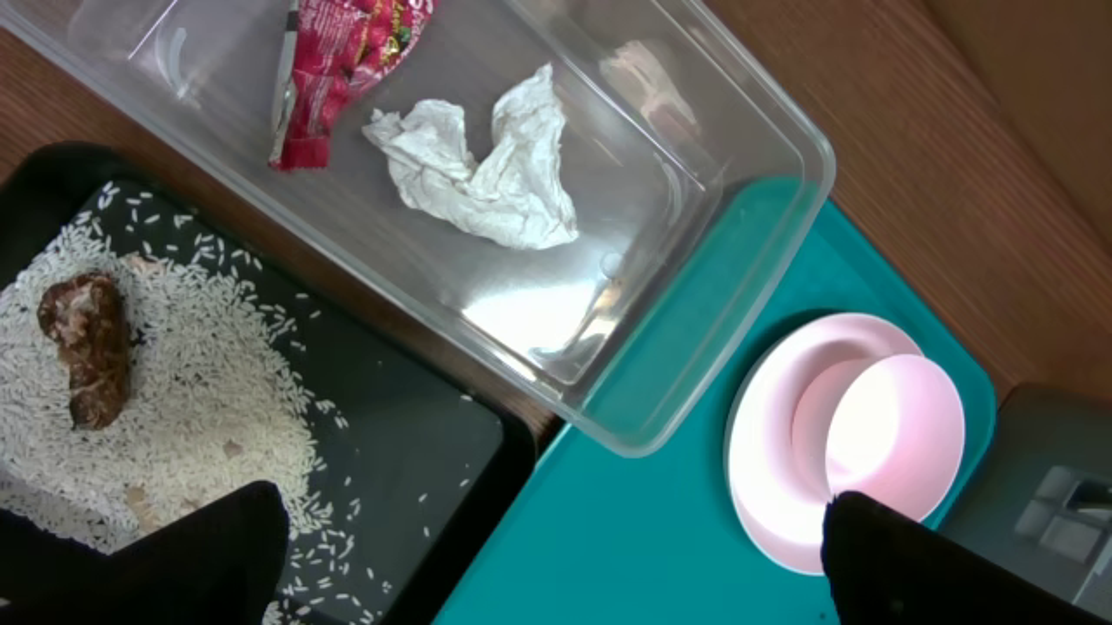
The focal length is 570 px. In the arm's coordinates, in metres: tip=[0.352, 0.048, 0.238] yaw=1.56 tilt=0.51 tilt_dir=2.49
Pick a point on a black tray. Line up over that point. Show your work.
Black tray: pixel (426, 441)
Where the gripper would land: (424, 349)
Error right in the picture ≈ 0.001 m
Error up in the picture ≈ -0.054 m
Picture right, in the arm's axes = (cos(yaw), sin(yaw)) = (cos(1.56), sin(1.56)) = (0.011, 1.000)
Picture up, in the arm's axes = (-sin(yaw), cos(yaw)) = (-1.000, 0.011)
Move = error right × picture right + error up × picture up = 0.001 × (0.011, 1.000) + (-0.054) × (-1.000, 0.011) = (0.054, 0.000) m
Goal = tip + move = (0.352, 0.048) + (0.054, 0.000) = (0.406, 0.048) m
Length of the move = √(0.054² + 0.000²) = 0.054 m
Lined up before the move (within 0.02 m)? 0.054 ≥ 0.02, so no
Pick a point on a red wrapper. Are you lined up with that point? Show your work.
Red wrapper: pixel (357, 33)
Where the gripper would land: (424, 349)
Error right in the picture ≈ -0.035 m
Error up in the picture ≈ 0.163 m
Picture right, in the arm's axes = (cos(yaw), sin(yaw)) = (cos(1.56), sin(1.56)) = (0.011, 1.000)
Picture up, in the arm's axes = (-sin(yaw), cos(yaw)) = (-1.000, 0.011)
Move = error right × picture right + error up × picture up = -0.035 × (0.011, 1.000) + 0.163 × (-1.000, 0.011) = (-0.163, -0.033) m
Goal = tip + move = (0.352, 0.048) + (-0.163, -0.033) = (0.189, 0.015) m
Length of the move = √((-0.163)² + (-0.033)²) = 0.166 m
Lined up (within 0.02 m)? 0.166 ≥ 0.02, so no
